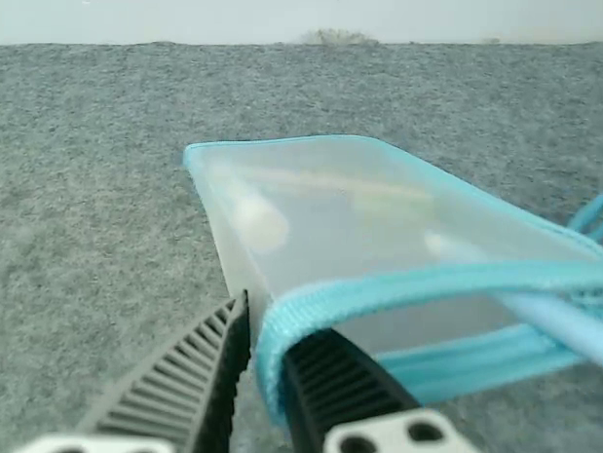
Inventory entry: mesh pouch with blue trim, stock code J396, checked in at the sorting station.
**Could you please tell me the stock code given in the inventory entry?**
J396

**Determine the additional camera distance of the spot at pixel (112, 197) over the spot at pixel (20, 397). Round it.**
7 cm

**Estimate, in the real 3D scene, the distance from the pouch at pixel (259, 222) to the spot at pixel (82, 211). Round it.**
12 cm

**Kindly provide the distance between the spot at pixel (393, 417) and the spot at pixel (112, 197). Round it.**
21 cm

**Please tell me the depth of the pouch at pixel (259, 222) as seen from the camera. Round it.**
18 cm

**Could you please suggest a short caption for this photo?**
Gripper holding a translucent blue-trimmed pouch

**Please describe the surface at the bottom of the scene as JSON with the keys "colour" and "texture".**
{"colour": "grey", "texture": "carpet-like"}

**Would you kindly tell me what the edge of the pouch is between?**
The two black gripper jaws

